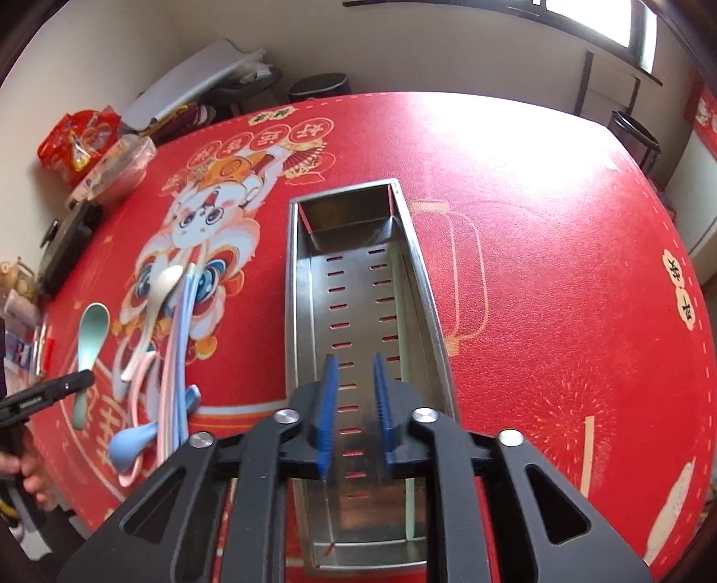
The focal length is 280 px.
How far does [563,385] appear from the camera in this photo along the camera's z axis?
15.9 centimetres

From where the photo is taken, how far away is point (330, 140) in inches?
13.57

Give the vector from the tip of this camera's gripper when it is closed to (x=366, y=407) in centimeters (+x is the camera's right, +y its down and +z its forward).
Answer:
(0.8, 3.9, 5.2)

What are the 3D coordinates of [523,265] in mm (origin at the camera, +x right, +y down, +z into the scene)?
(149, -28, 210)

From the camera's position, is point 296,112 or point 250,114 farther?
point 250,114

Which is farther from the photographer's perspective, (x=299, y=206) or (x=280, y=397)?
(x=299, y=206)

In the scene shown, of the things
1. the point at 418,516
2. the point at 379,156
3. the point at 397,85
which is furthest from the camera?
the point at 397,85

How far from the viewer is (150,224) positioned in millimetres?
342

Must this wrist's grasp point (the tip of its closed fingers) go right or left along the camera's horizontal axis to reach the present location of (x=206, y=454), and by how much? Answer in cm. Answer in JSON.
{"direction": "left", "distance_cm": 4.1}

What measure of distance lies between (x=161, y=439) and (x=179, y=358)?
0.076 meters

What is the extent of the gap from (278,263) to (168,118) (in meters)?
0.788

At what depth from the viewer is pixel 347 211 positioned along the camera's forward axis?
246 mm

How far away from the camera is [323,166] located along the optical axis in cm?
31.5

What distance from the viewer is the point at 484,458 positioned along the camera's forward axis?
6.2cm

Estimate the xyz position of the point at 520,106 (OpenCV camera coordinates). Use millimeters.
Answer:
(303, -348, 345)

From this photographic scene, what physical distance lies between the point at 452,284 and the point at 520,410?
0.369ft

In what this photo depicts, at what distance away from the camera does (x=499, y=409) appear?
0.536ft

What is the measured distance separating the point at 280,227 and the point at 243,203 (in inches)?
3.17

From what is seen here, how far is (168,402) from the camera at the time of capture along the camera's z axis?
190 millimetres

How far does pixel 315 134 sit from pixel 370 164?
129 millimetres

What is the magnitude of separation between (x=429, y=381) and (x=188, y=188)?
43.3 centimetres

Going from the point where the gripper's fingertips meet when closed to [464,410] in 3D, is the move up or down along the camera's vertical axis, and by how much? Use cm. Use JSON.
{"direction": "down", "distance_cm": 4.0}

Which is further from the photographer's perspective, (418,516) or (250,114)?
(250,114)

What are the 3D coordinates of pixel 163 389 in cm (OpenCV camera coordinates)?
(-17.1, 8.2, 19.7)

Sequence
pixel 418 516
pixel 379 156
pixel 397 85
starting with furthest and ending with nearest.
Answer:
pixel 397 85
pixel 379 156
pixel 418 516

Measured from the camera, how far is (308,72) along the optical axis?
88.5 cm

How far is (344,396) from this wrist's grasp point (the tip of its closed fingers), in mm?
66
